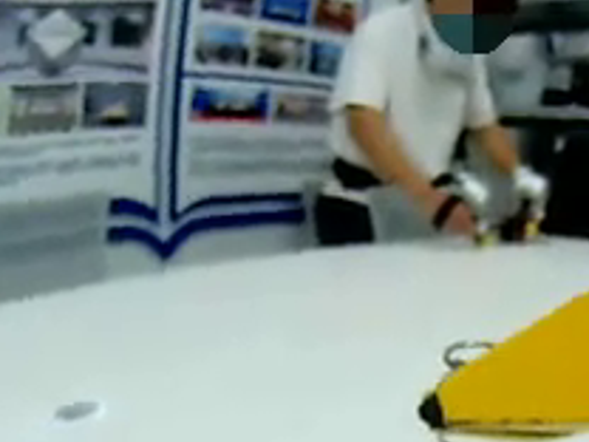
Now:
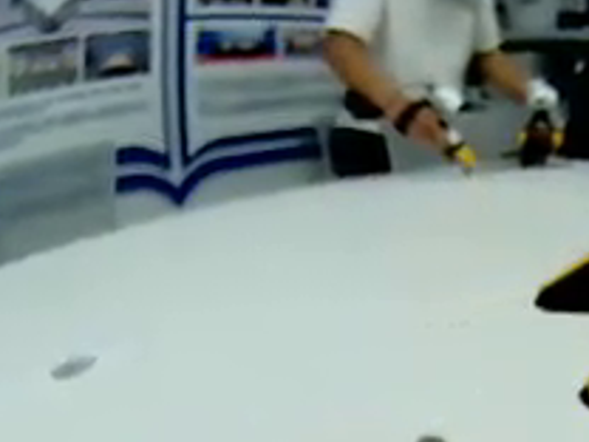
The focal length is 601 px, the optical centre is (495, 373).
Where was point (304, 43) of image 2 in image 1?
[294, 109]
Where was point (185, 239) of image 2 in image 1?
[186, 293]
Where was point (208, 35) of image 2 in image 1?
[203, 93]
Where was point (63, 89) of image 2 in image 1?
[60, 134]
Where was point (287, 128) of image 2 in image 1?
[273, 192]
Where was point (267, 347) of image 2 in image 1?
[261, 403]
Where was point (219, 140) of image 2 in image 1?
[207, 199]
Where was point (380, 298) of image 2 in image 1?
[367, 365]
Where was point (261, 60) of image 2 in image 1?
[252, 123]
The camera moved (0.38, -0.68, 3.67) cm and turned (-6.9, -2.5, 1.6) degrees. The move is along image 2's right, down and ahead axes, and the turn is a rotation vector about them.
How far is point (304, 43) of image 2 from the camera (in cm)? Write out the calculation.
Match in image 1: (294, 109)
Lens distortion: too large to triangulate
Depth ≈ 219.6 cm
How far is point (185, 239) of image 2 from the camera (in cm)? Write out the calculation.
Match in image 1: (186, 293)
Lens distortion: too large to triangulate
Depth ≈ 78.2 cm
